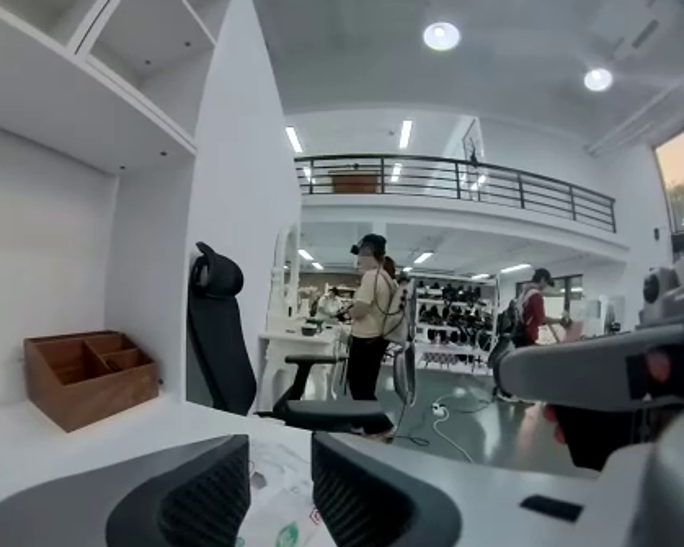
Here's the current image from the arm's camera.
Query: what depth is the spot at column 227, row 164 at
Roughly is fine.
Result: 1.0 m
Query: What distance is the pack at column 283, row 538 from the camera at? Roughly is fine.
Result: 0.1 m
Query: Need to know the nearer one: the spot at column 317, row 120 or the spot at column 286, row 198.
Result: the spot at column 286, row 198
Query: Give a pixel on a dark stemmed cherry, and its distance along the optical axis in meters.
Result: no dark stemmed cherry in view
